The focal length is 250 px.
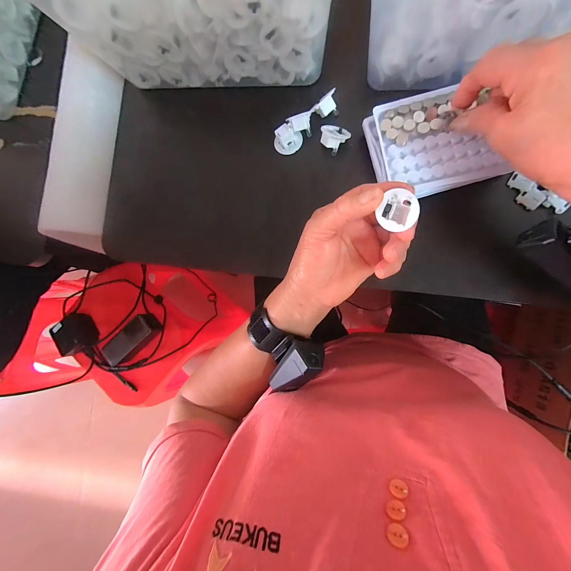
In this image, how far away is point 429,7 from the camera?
0.223m

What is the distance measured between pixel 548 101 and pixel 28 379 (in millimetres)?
1121

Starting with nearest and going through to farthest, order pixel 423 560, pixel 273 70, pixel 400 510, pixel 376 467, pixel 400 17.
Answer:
1. pixel 423 560
2. pixel 400 510
3. pixel 376 467
4. pixel 400 17
5. pixel 273 70

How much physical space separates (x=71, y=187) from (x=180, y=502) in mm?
413

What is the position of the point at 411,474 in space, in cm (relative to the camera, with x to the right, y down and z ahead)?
(9.3, 14.1, 18.9)

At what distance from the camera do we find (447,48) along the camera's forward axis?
9.33 inches

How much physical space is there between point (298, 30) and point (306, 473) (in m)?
0.385

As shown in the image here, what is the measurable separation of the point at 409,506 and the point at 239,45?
43.1cm

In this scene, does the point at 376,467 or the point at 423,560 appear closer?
the point at 423,560

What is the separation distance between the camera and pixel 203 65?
29.4cm

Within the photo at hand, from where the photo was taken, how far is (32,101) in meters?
0.394

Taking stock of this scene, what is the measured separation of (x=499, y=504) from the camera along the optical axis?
0.528ft

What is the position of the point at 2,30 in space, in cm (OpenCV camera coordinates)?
(-39.0, -35.1, 35.0)

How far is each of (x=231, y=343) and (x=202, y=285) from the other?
0.628 metres

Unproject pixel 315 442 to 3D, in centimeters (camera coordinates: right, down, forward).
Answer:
(2.6, 13.2, 21.4)

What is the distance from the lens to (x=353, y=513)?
17.2cm

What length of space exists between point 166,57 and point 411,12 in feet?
0.829

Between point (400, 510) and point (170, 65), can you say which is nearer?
point (400, 510)

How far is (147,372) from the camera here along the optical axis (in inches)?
23.51

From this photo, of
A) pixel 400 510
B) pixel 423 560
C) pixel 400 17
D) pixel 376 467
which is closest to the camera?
pixel 423 560

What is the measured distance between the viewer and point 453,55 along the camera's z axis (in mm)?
240

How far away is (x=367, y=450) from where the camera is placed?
20.7 cm
